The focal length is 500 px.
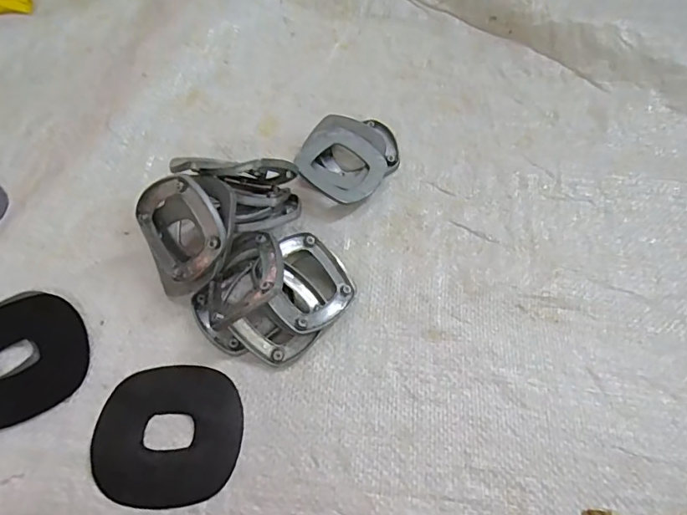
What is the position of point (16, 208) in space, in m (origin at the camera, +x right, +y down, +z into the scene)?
(-0.234, -0.035, 0.355)

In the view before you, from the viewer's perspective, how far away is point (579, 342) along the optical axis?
324 millimetres

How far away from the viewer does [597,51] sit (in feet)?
1.457

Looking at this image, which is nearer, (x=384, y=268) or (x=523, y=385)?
(x=523, y=385)

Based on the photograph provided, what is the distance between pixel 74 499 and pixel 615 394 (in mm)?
320

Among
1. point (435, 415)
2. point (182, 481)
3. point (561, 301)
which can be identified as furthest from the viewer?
point (561, 301)

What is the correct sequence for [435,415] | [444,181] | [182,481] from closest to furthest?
[182,481] < [435,415] < [444,181]

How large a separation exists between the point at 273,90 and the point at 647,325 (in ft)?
1.113

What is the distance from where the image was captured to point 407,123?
41.4 cm

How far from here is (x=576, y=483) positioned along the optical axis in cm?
28.2

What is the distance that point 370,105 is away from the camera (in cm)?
42.2

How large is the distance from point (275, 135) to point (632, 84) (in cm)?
31.7

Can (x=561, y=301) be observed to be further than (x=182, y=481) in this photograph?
Yes

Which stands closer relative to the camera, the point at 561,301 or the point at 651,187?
the point at 561,301

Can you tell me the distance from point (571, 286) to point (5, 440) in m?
0.363

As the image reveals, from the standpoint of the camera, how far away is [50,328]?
31.2cm

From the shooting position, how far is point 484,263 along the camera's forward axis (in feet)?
1.147

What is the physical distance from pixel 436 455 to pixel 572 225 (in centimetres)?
20.0

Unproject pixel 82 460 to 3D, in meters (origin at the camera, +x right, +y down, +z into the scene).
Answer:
(-0.145, 0.113, 0.276)

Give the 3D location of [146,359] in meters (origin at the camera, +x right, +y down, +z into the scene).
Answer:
(-0.123, 0.064, 0.308)

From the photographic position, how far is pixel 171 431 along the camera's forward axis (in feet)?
0.945

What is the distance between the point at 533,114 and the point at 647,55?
0.388 ft

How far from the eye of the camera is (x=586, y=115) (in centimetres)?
42.6
